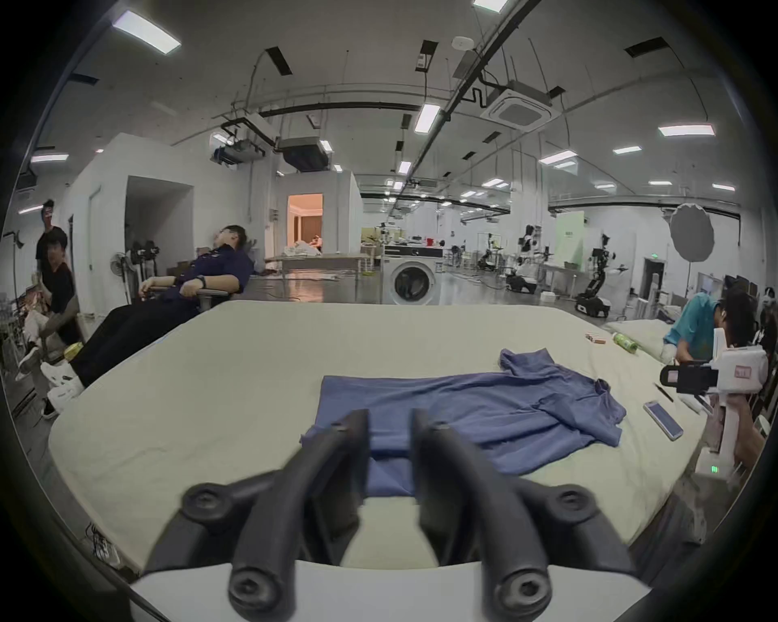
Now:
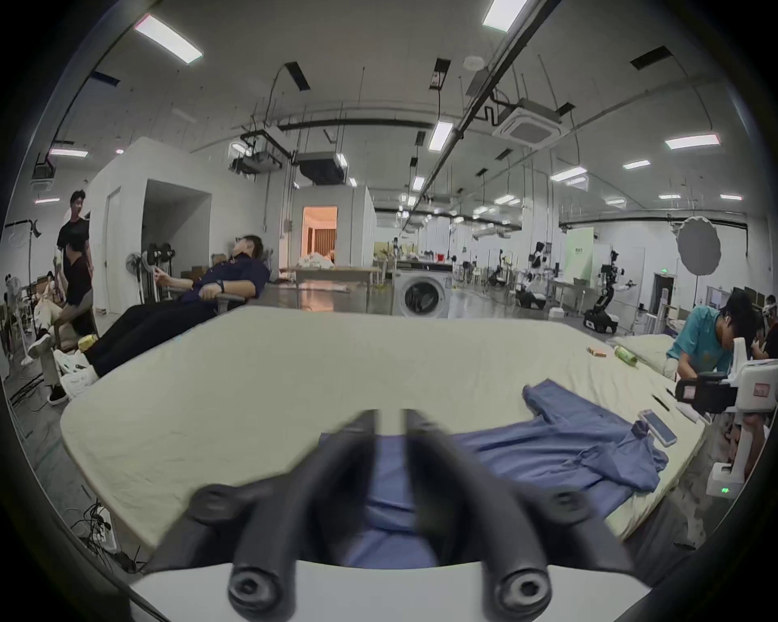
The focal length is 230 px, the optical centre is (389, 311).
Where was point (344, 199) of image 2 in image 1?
[329, 185]
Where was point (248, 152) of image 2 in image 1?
[230, 141]
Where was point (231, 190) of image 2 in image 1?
[214, 182]
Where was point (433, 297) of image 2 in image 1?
[424, 283]
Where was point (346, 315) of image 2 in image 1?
[335, 305]
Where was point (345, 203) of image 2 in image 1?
[331, 190]
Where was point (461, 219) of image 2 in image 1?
[448, 203]
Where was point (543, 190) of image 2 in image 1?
[532, 173]
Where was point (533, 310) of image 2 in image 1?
[524, 294]
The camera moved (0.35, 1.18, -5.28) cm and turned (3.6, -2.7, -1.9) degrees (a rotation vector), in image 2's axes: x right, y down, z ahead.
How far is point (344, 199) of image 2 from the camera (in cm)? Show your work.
Same point in image 1: (329, 185)
Lens distortion: too large to triangulate
Depth by eye ≈ 654.4 cm
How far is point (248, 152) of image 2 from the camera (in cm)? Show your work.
Same point in image 1: (230, 141)
Lens distortion: too large to triangulate
Depth by eye ≈ 440.9 cm
